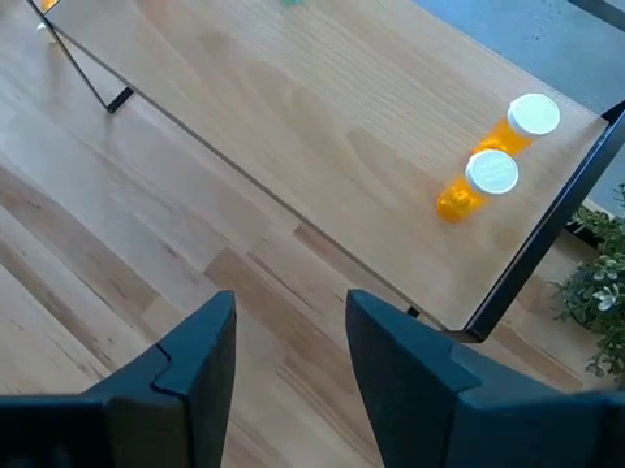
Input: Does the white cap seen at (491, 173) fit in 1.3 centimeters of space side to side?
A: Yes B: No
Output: B
